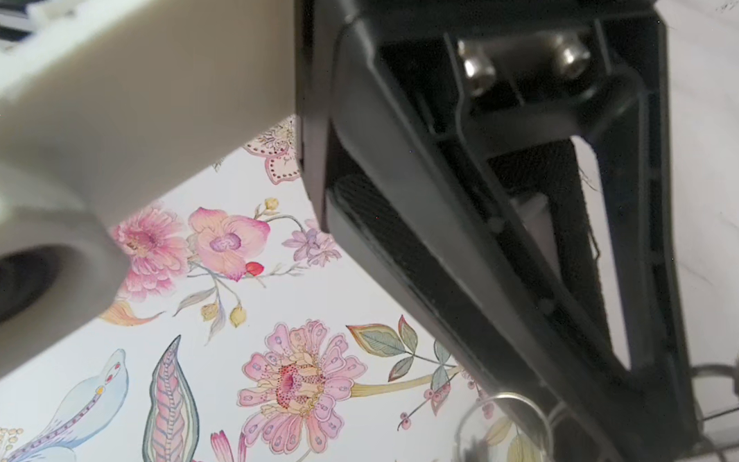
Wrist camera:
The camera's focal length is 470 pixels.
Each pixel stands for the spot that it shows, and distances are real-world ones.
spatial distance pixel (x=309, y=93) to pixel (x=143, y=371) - 57.3 centimeters.
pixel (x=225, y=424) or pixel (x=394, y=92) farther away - Pixel (x=225, y=424).
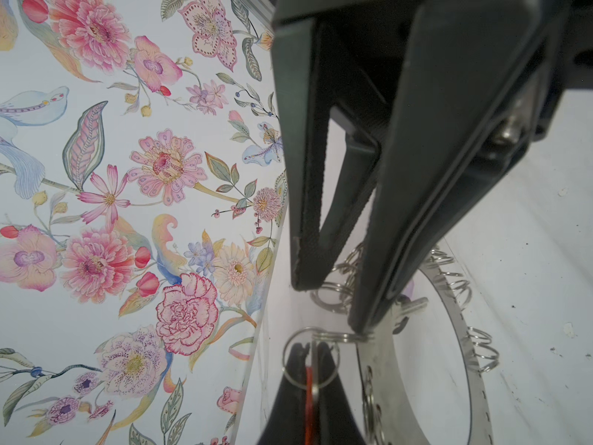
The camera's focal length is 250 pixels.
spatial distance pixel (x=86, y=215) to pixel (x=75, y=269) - 9.0 centimeters.
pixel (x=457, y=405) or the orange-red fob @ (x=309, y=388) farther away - Pixel (x=457, y=405).
